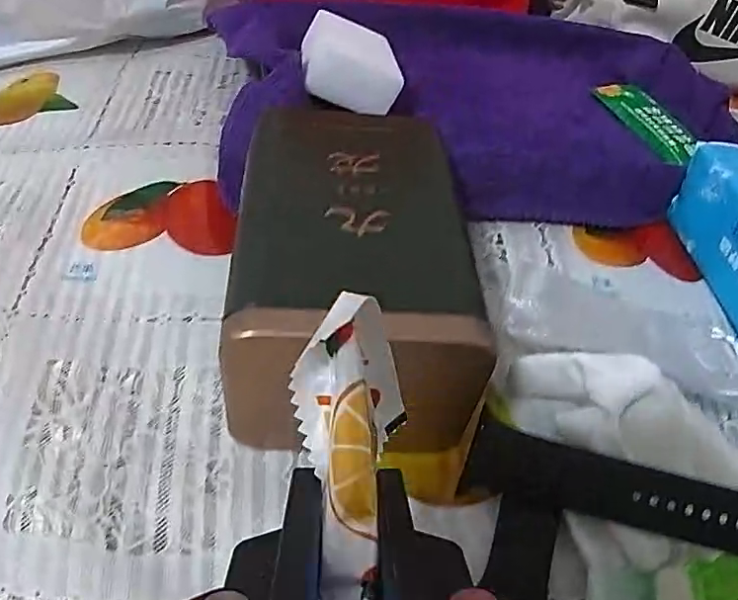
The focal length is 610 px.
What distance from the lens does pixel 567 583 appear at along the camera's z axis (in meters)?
0.179

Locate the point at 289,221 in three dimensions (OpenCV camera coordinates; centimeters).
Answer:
(-2.5, -2.5, 19.3)

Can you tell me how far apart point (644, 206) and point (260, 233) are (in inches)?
8.76

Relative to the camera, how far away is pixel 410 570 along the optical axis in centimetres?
8.4

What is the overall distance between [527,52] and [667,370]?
0.297m

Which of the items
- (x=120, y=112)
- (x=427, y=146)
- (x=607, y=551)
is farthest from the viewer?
(x=120, y=112)

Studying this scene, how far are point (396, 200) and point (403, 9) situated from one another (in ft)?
0.898

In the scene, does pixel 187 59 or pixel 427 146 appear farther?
pixel 187 59

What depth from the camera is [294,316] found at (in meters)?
0.166

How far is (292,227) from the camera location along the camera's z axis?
0.626 feet

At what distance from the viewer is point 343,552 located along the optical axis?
10.0 centimetres

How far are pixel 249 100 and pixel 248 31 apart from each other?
123 mm

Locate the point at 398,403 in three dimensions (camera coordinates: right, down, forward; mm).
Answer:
(7, 25, 145)

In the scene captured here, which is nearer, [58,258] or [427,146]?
[427,146]

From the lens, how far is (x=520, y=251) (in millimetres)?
291

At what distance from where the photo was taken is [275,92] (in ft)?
0.942

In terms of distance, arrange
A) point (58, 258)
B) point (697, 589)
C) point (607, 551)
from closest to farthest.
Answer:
point (697, 589) → point (607, 551) → point (58, 258)

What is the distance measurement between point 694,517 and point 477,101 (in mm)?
297

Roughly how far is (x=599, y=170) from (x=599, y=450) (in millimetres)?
158

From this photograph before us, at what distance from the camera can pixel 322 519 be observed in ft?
0.336

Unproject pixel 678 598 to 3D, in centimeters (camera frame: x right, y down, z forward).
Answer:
(9.6, 9.0, 15.3)

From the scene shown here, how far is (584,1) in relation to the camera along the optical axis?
1.548ft

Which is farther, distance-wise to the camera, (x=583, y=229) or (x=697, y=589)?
(x=583, y=229)
